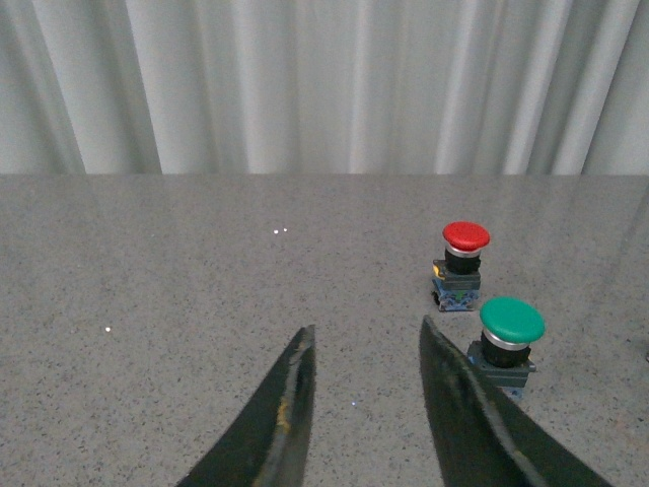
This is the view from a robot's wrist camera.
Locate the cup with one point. The camera can't see the cup from here.
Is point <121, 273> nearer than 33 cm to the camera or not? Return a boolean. False
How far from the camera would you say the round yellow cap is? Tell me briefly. I can't spot any round yellow cap.
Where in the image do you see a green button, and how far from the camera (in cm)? <509, 337>, 23.5 cm
